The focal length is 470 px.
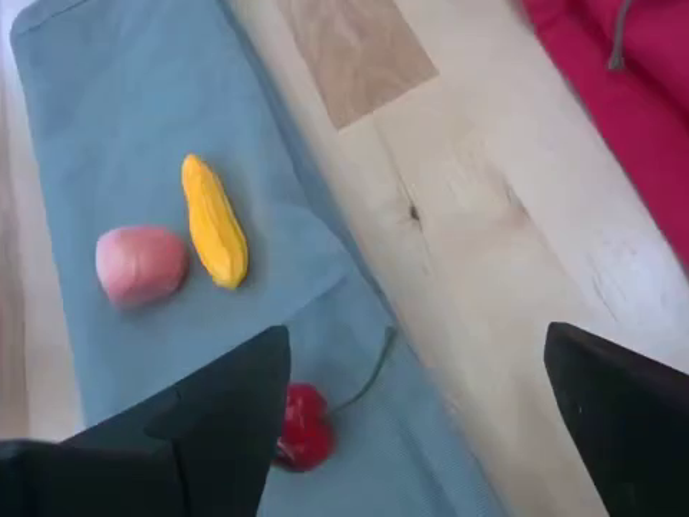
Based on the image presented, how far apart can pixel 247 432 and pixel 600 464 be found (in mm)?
64

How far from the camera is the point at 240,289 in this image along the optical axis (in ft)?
0.55

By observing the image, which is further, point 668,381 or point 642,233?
point 642,233

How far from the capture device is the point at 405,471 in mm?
129

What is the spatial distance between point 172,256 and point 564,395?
0.460ft

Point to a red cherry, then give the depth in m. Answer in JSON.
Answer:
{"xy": [297, 425], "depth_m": 0.132}

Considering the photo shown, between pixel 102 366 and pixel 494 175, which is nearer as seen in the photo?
pixel 494 175

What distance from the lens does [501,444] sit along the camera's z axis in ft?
0.42

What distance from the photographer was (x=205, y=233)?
17.2cm

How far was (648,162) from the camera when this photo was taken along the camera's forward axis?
138mm

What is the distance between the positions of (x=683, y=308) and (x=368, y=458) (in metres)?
0.10

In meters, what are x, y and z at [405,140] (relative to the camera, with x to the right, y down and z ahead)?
(0.023, -0.044, 0.174)

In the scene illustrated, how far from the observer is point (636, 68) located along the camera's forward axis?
146 mm

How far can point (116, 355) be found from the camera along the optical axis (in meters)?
0.18

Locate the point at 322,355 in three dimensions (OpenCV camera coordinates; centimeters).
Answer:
(-0.7, 3.1, 14.8)

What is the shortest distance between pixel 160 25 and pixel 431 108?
5.82 inches

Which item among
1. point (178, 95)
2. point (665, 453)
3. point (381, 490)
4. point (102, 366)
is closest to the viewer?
point (665, 453)

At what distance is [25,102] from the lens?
0.25m
